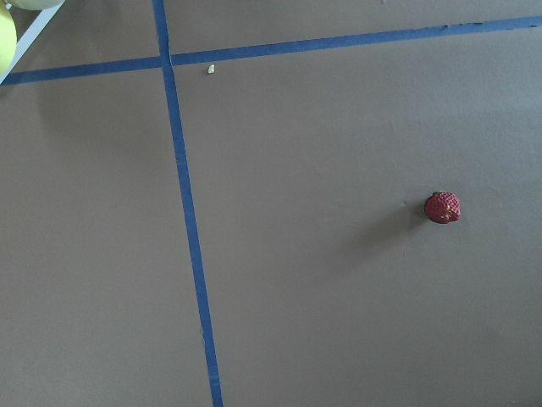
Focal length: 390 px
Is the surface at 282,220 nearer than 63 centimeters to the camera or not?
Yep.

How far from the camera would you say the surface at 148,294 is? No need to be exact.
37 centimeters.

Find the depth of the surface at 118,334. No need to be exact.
37 centimeters.

